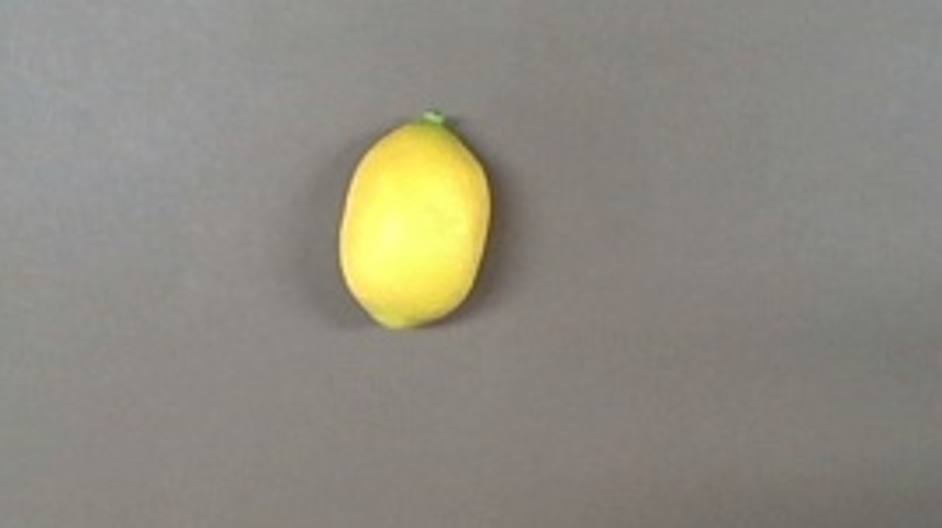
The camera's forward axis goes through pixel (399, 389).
- Along the camera axes (x right, y down, z forward), how far is the lemon from the camera in each direction? Give signed values in centimetres.
= (0.6, -7.2, 56.3)
